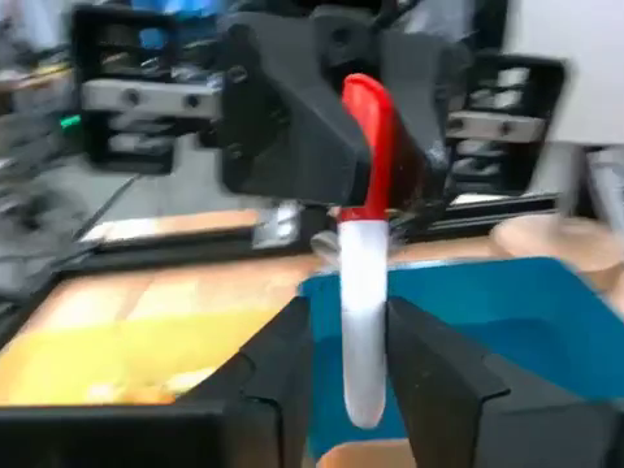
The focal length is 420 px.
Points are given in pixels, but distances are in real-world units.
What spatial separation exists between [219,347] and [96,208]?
3.11 m

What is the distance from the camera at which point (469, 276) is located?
1.345 ft

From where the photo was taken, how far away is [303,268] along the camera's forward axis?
549 mm

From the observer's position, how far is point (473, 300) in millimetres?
420

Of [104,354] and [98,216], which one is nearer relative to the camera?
[104,354]

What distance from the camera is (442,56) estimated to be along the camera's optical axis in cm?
14.1

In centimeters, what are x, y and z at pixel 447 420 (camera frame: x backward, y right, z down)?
(-6.8, 2.2, 3.0)

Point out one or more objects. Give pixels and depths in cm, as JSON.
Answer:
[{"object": "white barrel", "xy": [364, 312], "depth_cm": 10.2}, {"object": "red cap", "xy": [368, 130], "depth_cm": 9.9}]

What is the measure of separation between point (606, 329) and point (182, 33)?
37.3 centimetres

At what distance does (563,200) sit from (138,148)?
19.06 inches

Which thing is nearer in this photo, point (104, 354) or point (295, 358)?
point (295, 358)

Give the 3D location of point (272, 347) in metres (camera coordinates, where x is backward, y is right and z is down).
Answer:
(-0.076, -0.007, 0.021)

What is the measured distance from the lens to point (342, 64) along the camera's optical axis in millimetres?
150

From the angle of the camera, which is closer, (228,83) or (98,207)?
(228,83)

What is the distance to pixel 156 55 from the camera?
5.95 inches

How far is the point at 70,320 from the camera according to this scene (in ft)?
1.61

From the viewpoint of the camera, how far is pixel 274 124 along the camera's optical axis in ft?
0.45

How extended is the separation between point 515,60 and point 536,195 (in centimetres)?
53.6
